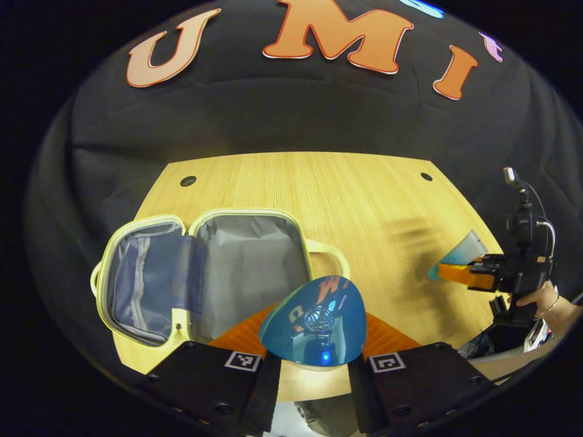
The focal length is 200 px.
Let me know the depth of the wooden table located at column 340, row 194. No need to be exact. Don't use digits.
five hundred nineteen millimetres
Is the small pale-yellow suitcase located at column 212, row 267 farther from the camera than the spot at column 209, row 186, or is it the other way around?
the spot at column 209, row 186
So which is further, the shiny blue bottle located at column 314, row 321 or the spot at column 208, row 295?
the spot at column 208, row 295
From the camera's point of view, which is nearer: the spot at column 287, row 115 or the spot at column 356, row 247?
the spot at column 356, row 247
